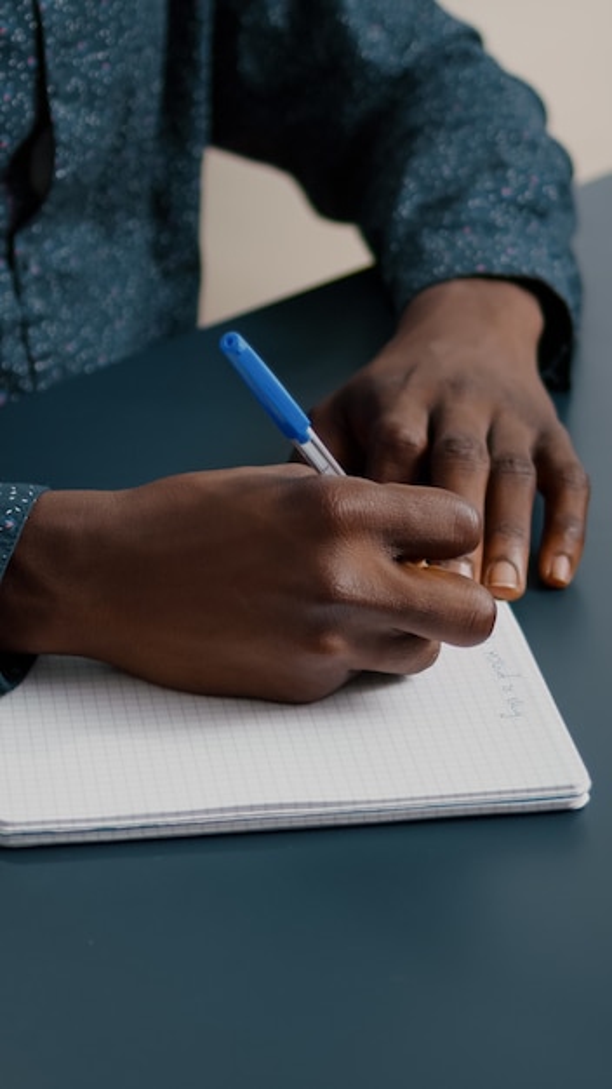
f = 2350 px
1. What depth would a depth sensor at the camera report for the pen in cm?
around 94.8 cm
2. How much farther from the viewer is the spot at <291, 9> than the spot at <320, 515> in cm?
around 38.4 cm
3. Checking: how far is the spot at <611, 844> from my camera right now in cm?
around 89.3 cm
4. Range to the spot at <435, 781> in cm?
around 89.7 cm
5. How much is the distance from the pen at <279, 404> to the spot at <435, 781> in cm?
around 16.7 cm
